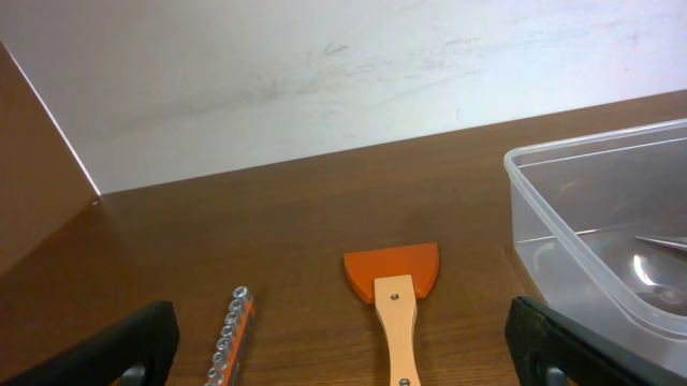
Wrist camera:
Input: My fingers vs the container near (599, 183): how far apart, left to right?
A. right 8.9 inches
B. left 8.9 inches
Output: A.
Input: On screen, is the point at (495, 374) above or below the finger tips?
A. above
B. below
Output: B.
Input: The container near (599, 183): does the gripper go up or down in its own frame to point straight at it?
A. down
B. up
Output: A.
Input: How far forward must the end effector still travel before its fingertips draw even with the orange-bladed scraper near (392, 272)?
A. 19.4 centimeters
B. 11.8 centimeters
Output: A.
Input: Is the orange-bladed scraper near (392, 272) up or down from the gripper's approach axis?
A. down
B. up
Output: A.
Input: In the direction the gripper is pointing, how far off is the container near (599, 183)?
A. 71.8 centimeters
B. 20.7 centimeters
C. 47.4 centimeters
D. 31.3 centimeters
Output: B.
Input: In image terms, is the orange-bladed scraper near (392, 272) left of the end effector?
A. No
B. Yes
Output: A.
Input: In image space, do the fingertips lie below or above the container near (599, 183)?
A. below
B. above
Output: A.
